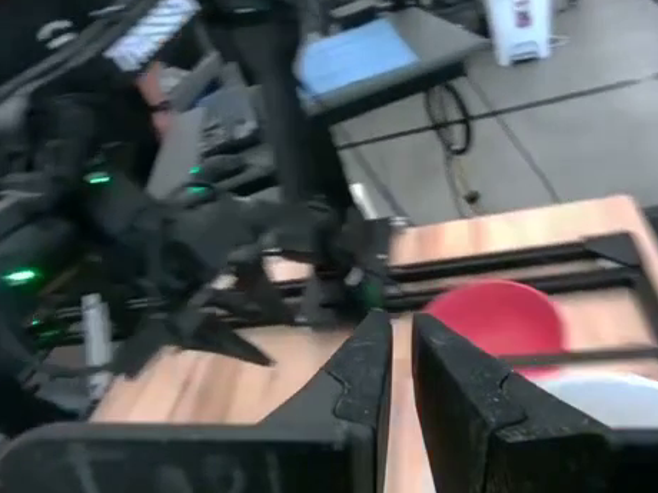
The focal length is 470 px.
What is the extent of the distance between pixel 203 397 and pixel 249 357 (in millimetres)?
279

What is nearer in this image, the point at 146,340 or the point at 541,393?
the point at 541,393

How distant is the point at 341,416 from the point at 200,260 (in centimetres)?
32.2

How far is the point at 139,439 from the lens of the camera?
0.034m

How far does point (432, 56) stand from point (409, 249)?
1.185 feet

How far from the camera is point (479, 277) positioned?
62.5 centimetres

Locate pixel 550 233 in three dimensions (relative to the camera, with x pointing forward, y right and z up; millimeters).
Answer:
(635, 314, 18)

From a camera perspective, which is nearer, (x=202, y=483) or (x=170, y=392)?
(x=202, y=483)

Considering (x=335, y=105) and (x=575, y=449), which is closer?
(x=575, y=449)

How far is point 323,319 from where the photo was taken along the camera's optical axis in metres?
0.632

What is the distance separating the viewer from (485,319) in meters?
0.535

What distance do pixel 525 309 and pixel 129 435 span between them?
1.698ft

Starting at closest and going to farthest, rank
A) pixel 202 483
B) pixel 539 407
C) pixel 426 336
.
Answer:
pixel 202 483, pixel 539 407, pixel 426 336

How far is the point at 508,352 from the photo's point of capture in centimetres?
52.0

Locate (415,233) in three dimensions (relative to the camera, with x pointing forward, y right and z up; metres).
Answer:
(0.737, 0.141, 0.021)

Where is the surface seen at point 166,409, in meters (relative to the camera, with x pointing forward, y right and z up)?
(0.641, -0.222, -0.224)

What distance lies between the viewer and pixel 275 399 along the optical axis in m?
0.590

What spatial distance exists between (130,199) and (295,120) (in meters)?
0.223

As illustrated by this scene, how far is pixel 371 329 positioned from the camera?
0.303 ft

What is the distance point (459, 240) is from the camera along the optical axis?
68.6 centimetres

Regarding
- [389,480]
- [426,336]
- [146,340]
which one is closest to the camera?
[426,336]

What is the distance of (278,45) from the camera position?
0.487 m

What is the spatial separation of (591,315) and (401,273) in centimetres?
25.5
